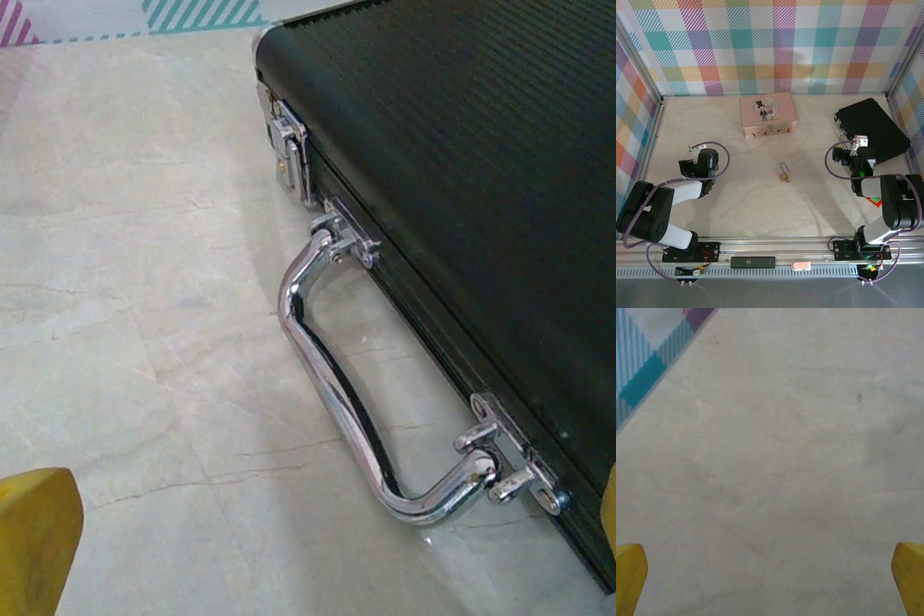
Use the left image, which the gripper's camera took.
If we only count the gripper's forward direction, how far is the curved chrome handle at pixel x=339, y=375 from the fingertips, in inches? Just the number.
3.2

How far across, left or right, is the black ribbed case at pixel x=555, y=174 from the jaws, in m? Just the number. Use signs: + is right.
+0.062

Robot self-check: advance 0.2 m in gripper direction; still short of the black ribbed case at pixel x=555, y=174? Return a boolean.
False

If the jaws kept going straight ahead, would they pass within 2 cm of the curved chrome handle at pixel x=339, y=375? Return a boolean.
False

